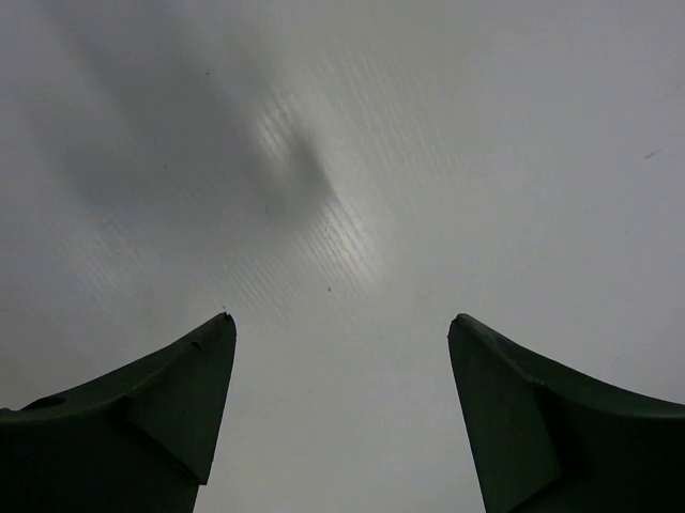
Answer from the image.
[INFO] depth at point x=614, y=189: 11.6 inches
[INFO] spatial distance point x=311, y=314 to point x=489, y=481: 6.8 inches
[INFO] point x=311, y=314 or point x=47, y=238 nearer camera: point x=47, y=238
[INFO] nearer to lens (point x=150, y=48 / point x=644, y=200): point x=150, y=48
